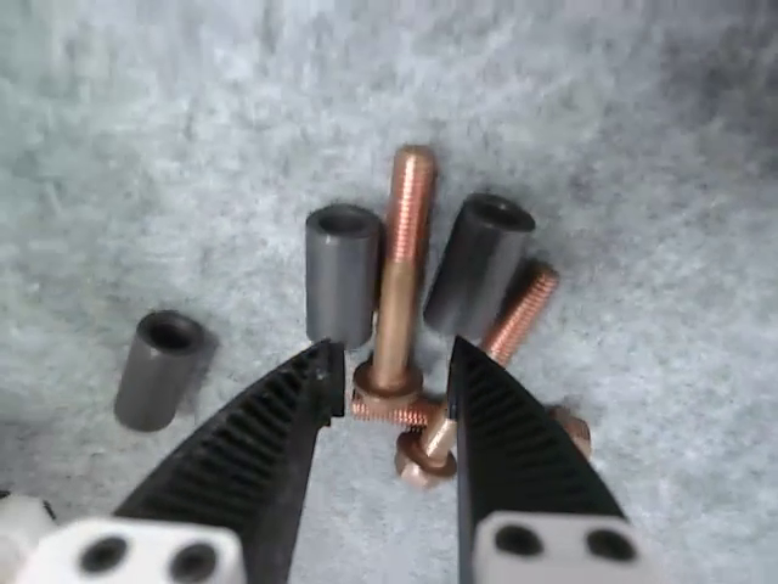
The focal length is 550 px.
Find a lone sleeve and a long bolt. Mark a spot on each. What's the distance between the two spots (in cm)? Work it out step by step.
Lone sleeve: at (159, 369), depth ≈ 14.4 cm
Long bolt: at (401, 256), depth ≈ 13.4 cm
Difference across the image ≈ 6.9 cm
Depth difference = 14.4 - 13.4 = 1.0 cm
Total distance = √(difference across the image² + depth difference²) = √(6.9² + 1.0²) = 7.0 cm
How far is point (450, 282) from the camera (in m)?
0.131
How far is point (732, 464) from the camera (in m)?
0.186
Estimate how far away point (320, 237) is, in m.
0.123
